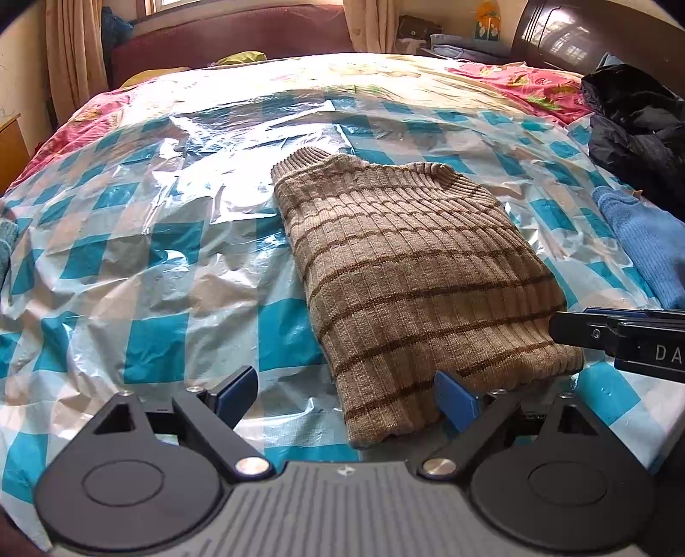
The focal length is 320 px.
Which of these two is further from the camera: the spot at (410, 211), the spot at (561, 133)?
spot at (561, 133)
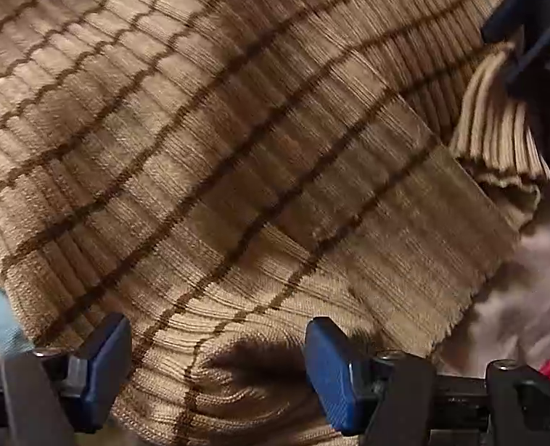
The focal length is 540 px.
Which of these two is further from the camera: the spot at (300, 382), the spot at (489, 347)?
spot at (489, 347)
